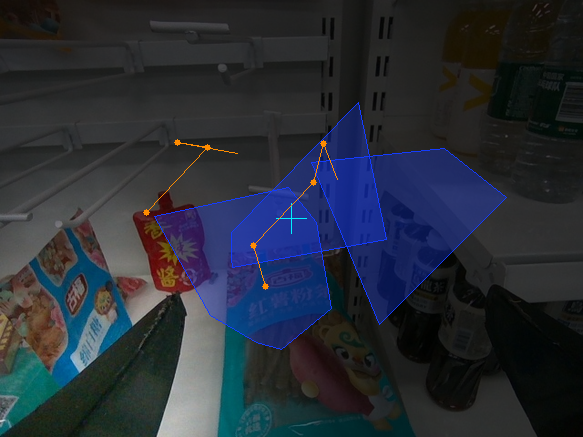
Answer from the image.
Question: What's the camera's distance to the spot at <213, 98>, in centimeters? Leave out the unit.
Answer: 51.5

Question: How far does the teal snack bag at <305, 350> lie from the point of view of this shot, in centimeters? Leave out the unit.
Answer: 43.4

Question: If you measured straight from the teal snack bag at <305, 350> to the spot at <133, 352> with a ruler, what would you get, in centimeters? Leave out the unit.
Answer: 38.3

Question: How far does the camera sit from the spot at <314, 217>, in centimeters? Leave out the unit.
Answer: 64.1

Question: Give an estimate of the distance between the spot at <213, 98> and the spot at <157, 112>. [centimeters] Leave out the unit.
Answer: 8.2

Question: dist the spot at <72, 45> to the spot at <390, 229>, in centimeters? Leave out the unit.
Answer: 50.5

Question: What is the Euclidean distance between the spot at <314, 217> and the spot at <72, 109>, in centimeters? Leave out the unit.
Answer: 39.7

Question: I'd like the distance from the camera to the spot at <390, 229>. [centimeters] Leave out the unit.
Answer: 60.4

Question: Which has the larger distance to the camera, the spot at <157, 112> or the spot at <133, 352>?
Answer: spot at <157, 112>

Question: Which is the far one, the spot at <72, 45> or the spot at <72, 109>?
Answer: spot at <72, 109>

